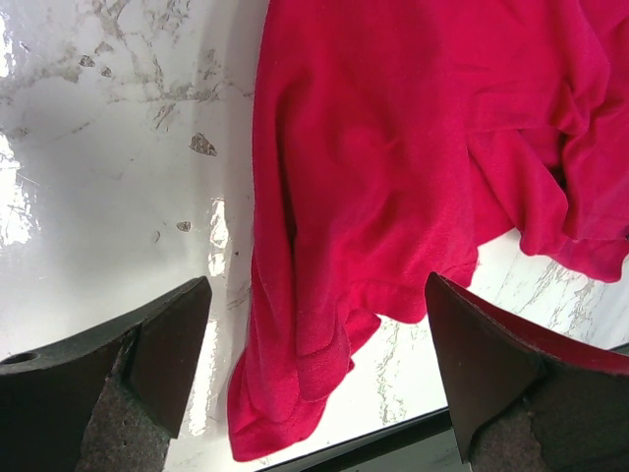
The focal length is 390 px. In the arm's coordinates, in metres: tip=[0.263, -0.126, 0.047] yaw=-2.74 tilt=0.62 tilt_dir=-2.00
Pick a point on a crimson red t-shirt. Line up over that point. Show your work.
Crimson red t-shirt: at (425, 127)
Where the gripper would land: (315, 285)
Error right in the image ~ 0.054 m
Error up in the image ~ 0.053 m
Image right, in the arm's axes = (cos(yaw), sin(yaw)) = (cos(-2.74), sin(-2.74)) = (-0.920, -0.391)
Image up, in the arm's axes = (-sin(yaw), cos(yaw)) = (0.391, -0.920)
Move = error right * image right + error up * image up = 0.054 * (-0.920, -0.391) + 0.053 * (0.391, -0.920) = (-0.029, -0.070) m
Goal = tip + move = (0.263, -0.126) + (-0.029, -0.070) = (0.234, -0.196) m
Length of the move = sqrt((-0.029)**2 + (-0.070)**2) = 0.076 m
Lined up before moving (within 0.02 m)? 0.076 >= 0.02, so no
